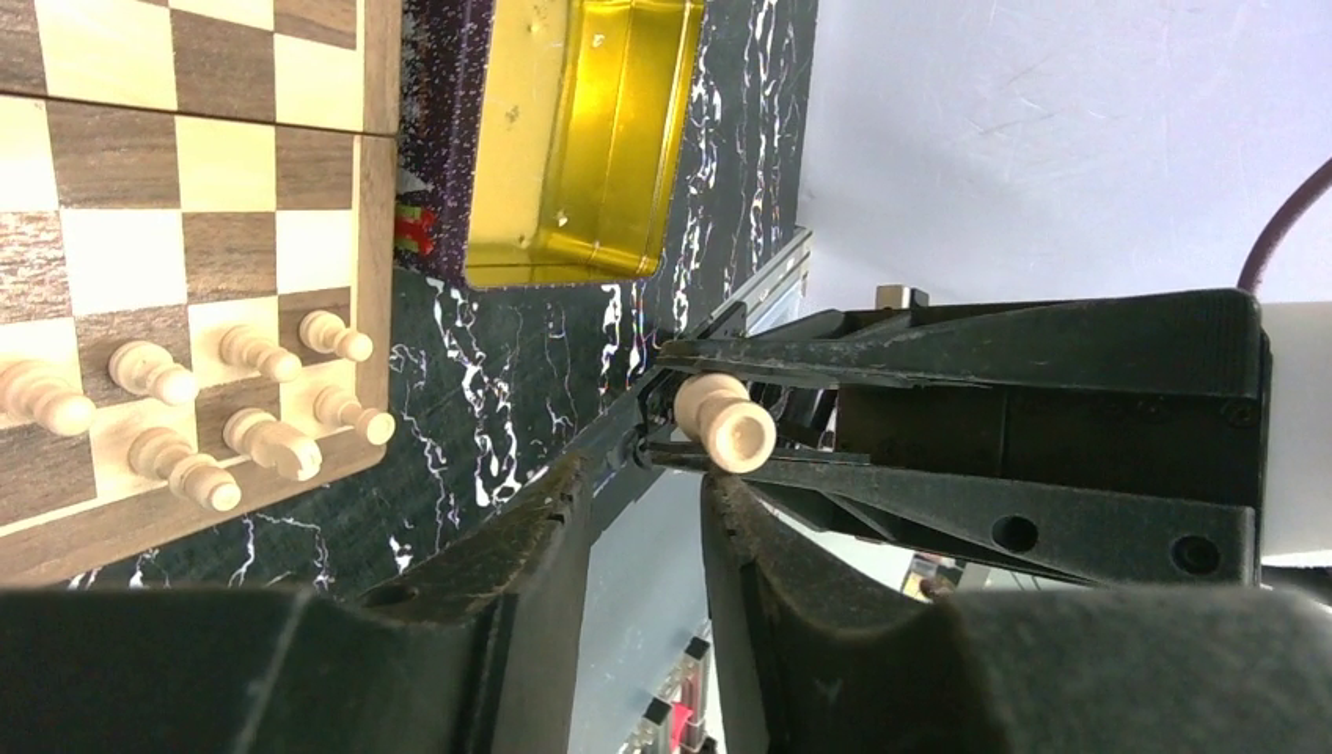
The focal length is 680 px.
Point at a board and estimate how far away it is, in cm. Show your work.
Location: (192, 226)
Edges: (197, 118), (197, 530)
Apparent span = 530 - 118 = 412 px
Physical span ≈ 14.1 cm
Depth = focal length · physical span / apparent span = 680 · 14.1 / 412 = 23.3 cm
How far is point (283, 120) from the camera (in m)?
0.227
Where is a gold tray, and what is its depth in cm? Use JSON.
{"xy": [589, 69], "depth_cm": 38.6}
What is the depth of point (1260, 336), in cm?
13.8
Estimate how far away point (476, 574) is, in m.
0.084
